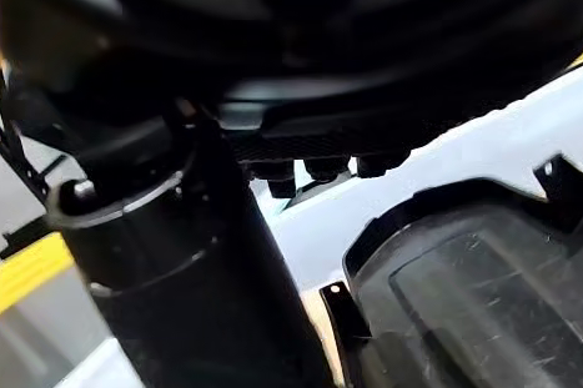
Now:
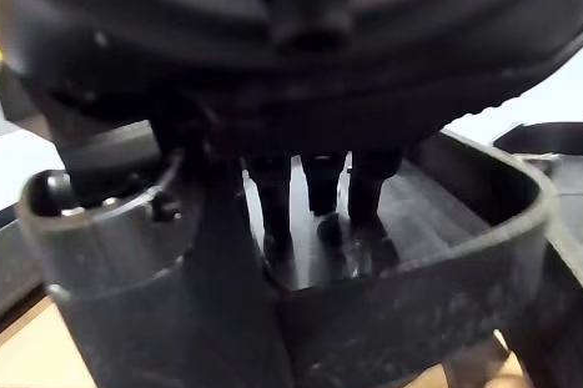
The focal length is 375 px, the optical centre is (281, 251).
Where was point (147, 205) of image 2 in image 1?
moved
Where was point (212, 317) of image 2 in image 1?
moved
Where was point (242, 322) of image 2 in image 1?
moved
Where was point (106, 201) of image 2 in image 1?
moved
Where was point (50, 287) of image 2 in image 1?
on the gripper
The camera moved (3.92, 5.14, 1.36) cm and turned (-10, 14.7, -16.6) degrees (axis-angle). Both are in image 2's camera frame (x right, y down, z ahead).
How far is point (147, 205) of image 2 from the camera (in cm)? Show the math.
Match in image 1: it moved, so can't triangulate
Depth by eye ≈ 5.2 cm
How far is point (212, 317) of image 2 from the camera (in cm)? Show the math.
Match in image 1: it moved, so can't triangulate
Depth by eye ≈ 6.2 cm
